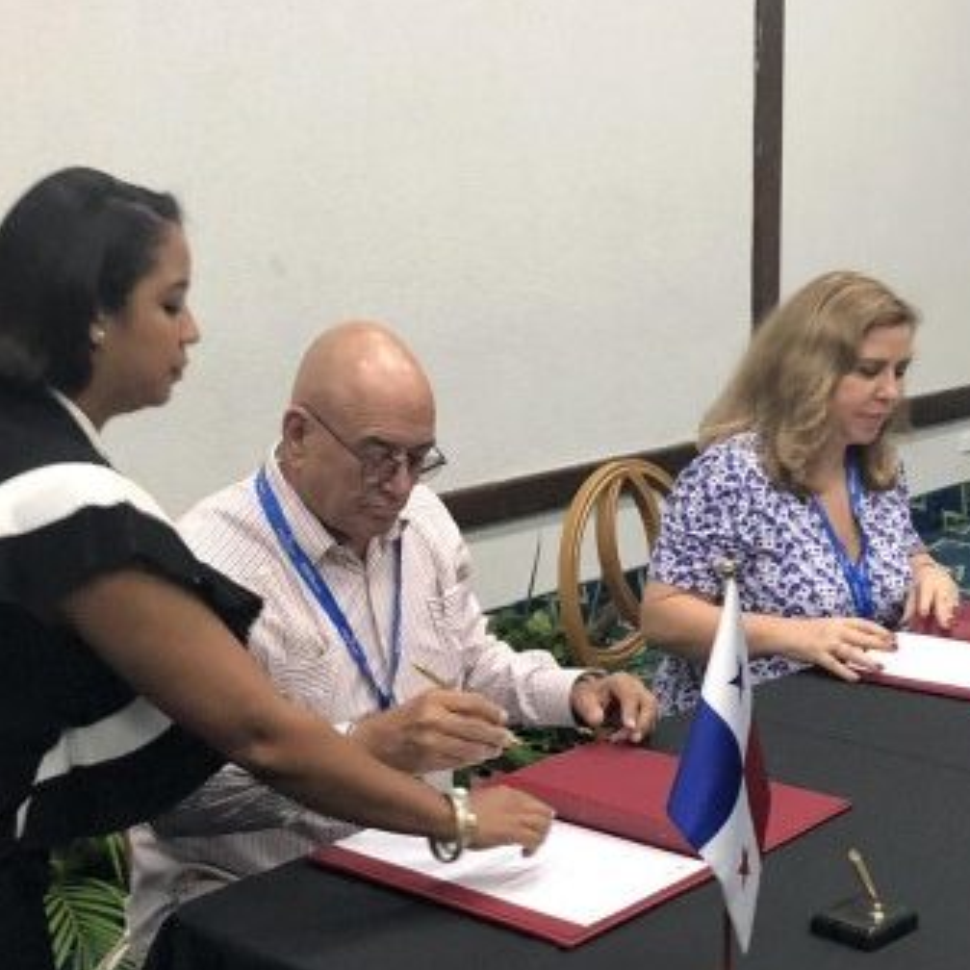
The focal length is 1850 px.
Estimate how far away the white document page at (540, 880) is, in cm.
176.4
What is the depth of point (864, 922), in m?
1.622
